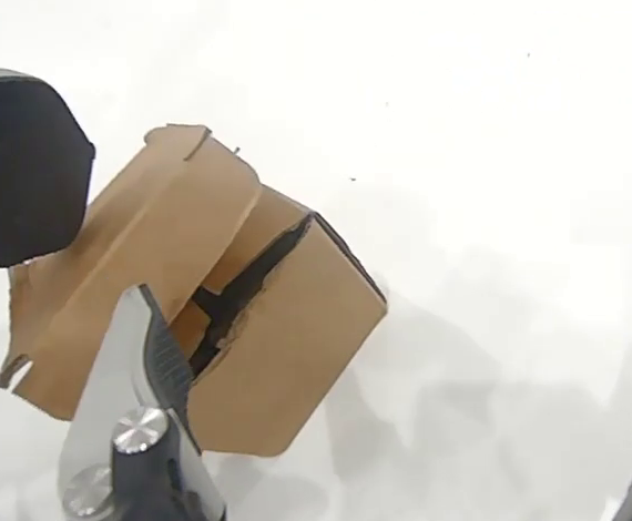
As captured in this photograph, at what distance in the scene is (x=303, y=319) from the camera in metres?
0.180

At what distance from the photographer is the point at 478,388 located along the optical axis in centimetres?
20.6

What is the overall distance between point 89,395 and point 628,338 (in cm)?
18.6

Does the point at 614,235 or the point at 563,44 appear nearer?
the point at 614,235

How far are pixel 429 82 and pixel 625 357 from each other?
170 millimetres

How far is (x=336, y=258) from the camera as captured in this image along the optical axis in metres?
0.179

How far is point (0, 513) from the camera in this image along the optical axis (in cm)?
27.1

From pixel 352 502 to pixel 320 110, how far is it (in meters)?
0.200

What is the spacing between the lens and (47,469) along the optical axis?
27.2 cm

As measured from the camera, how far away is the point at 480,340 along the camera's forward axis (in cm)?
21.2

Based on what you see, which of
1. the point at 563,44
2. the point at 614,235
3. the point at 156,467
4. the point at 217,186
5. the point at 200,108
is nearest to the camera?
the point at 156,467

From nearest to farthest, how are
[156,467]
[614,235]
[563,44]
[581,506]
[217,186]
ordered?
1. [156,467]
2. [217,186]
3. [581,506]
4. [614,235]
5. [563,44]

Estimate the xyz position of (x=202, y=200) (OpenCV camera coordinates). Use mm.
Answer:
(-27, -16, 140)

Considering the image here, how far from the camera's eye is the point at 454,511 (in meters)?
0.192

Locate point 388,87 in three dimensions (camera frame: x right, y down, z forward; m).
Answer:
(0.043, -0.095, 0.286)

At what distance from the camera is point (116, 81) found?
0.375m

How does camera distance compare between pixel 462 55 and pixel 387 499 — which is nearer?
pixel 387 499

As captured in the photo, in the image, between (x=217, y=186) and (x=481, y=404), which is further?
(x=481, y=404)

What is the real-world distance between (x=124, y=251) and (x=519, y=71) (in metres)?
0.213

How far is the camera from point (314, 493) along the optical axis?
0.710 feet

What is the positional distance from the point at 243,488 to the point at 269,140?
17.8 centimetres

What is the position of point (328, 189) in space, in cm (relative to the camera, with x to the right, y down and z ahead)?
(1.1, -3.7, 27.3)

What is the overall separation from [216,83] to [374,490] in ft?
0.827
